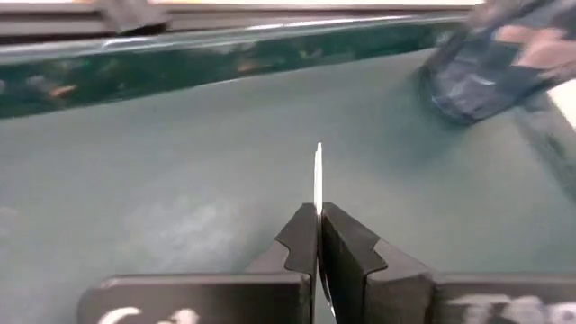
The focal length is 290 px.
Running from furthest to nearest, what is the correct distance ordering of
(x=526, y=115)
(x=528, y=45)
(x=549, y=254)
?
1. (x=526, y=115)
2. (x=549, y=254)
3. (x=528, y=45)

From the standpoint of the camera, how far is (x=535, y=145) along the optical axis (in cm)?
26.5

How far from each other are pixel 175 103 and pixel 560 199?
1.023 feet

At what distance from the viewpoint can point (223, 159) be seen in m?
0.16

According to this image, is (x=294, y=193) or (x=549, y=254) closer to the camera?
(x=294, y=193)

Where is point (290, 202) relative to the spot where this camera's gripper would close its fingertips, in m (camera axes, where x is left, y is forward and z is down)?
(0.010, 0.052, 0.002)

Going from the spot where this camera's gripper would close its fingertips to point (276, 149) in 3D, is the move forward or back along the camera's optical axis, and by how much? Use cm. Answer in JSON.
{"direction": "forward", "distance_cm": 6.2}

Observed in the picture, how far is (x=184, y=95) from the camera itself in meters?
0.17

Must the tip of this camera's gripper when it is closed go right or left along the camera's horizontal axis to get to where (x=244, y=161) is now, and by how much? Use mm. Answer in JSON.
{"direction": "left", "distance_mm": 36}

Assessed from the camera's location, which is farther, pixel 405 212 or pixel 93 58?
pixel 405 212

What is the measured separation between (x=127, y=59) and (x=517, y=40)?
8.72 inches

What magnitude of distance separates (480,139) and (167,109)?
0.24m

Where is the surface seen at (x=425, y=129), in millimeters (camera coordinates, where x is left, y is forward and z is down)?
(-103, 222, -28)

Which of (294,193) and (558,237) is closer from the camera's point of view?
(294,193)

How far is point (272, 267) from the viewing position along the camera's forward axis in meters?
0.06

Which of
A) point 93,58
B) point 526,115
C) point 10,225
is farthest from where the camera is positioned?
point 526,115

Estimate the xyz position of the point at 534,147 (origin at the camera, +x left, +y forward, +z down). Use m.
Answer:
(-0.222, 0.262, -0.017)

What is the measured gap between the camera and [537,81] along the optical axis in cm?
18.0

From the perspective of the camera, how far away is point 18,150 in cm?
12.8

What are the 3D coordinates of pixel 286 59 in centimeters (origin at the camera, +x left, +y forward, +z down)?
(0.3, 19.3, -7.0)

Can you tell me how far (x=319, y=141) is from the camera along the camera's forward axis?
7.25 inches

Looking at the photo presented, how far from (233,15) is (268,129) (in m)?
0.07

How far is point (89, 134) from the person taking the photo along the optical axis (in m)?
0.14

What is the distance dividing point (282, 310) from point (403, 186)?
0.17m

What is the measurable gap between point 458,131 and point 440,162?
0.135 ft

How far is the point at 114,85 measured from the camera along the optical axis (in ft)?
0.49

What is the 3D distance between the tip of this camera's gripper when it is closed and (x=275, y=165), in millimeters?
64
